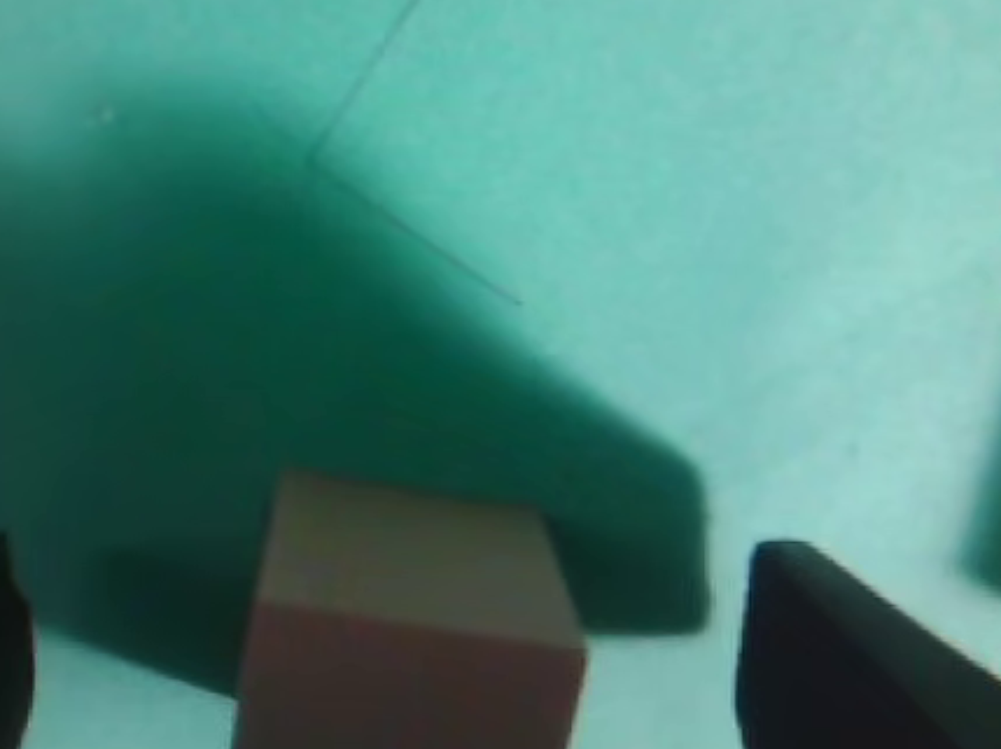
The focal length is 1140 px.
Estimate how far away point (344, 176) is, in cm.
12.5
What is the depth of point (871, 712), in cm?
9.1
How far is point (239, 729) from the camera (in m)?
0.098
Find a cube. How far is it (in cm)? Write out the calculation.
Location: (407, 694)
Edge pixels: (240, 671), (572, 726)
Apparent size = sqrt((572 - 240)^2 + (726 - 671)^2) = 337 px
True size: about 2.9 cm
Distance from the camera = focal length * true size / apparent size = 1140 * 2.9 / 337 = 9.8 cm
